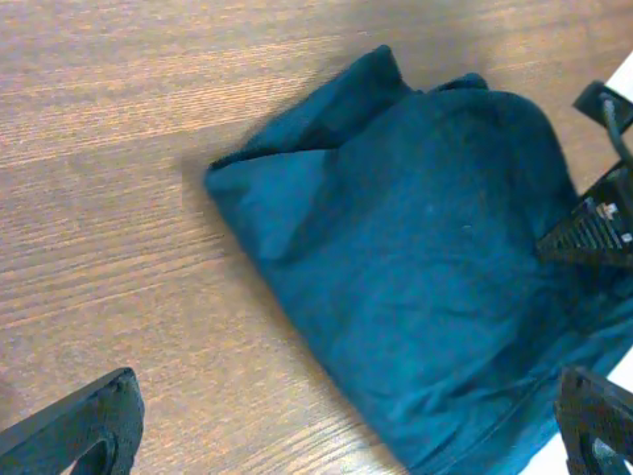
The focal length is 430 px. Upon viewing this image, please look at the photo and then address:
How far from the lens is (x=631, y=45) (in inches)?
17.61

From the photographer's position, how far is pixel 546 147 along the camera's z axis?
362 mm

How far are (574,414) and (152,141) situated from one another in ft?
1.031

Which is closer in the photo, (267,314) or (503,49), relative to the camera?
(267,314)

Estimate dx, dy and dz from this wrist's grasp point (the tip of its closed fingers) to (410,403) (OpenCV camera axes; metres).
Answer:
(0.060, 0.083, 0.203)

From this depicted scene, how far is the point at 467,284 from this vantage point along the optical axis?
0.323 meters

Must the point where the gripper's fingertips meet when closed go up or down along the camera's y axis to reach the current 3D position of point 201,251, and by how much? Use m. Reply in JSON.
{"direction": "up", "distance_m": 0.024}

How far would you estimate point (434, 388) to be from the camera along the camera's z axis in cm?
30.2

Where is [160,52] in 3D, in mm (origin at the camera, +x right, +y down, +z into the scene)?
(-119, -142, 339)

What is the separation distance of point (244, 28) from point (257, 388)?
28.3 centimetres

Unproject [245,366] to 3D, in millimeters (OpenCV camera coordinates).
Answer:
(-49, 90, 305)

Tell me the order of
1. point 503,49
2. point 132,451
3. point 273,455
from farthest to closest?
point 503,49 > point 273,455 > point 132,451

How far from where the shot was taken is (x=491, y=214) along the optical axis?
33.7 centimetres

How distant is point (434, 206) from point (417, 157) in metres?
0.040

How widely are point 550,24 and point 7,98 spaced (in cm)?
49.0

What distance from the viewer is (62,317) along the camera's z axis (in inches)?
11.39

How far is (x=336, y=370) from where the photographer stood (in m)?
0.299

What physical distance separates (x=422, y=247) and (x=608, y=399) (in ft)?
0.823

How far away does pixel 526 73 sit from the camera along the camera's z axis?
1.342ft

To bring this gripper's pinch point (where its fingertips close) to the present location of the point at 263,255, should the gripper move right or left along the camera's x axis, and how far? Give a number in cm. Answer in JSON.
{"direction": "left", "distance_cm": 4.4}

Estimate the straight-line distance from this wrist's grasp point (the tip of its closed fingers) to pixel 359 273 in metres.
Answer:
0.215

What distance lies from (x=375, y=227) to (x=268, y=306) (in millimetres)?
97

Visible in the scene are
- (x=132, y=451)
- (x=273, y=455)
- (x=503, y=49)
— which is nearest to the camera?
(x=132, y=451)

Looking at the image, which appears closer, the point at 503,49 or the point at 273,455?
the point at 273,455

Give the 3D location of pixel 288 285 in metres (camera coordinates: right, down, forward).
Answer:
(-0.019, 0.034, 0.303)

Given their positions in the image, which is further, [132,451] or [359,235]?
[359,235]

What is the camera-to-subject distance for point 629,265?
0.265m
